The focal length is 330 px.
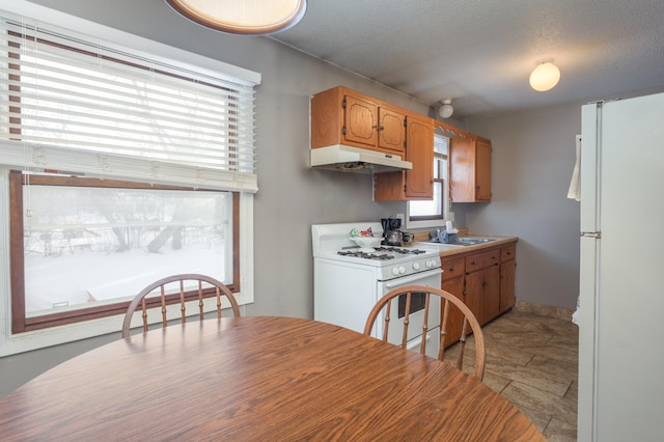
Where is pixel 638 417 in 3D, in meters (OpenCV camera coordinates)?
(1.31, 0.84, 1.42)

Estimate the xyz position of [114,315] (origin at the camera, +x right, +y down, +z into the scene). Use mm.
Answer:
(-1074, 469, 1646)

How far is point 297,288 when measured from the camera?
246 centimetres

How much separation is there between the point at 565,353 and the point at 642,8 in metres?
2.60

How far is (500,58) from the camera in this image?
260 centimetres

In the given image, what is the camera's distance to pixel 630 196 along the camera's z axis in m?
1.45

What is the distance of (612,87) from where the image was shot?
3.28 metres

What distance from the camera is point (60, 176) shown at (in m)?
1.53

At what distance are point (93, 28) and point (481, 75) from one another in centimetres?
284

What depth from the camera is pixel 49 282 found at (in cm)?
151

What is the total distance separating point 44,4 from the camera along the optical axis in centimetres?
144

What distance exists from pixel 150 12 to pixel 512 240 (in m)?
4.06

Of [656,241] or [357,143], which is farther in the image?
[357,143]

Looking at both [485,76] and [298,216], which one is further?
[485,76]

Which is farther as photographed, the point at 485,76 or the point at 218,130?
the point at 485,76

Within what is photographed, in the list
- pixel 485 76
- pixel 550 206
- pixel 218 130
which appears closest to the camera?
pixel 218 130

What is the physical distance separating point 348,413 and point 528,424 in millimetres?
378

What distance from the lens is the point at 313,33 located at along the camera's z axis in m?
2.24

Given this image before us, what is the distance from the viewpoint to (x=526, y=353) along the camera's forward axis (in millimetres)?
2908

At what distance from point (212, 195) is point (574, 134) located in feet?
12.8

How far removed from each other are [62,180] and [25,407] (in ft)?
3.71

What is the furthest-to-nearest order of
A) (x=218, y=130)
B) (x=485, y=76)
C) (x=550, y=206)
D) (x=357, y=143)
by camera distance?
(x=550, y=206), (x=485, y=76), (x=357, y=143), (x=218, y=130)

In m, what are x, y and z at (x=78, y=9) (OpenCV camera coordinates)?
(-1.16, -0.96, 1.52)
